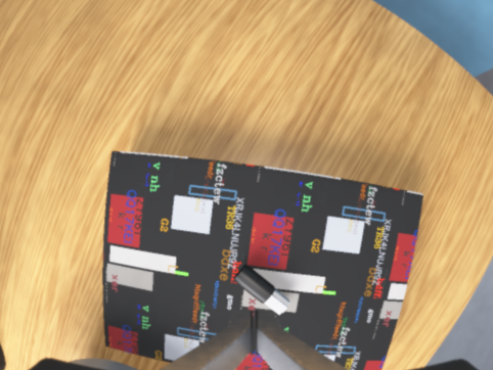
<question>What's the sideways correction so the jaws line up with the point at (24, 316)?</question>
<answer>266 mm left, approximately.</answer>
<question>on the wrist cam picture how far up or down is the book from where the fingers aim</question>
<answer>39 mm up in the wrist view.</answer>
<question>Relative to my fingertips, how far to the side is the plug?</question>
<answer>Roughly 5 mm right for the plug.</answer>
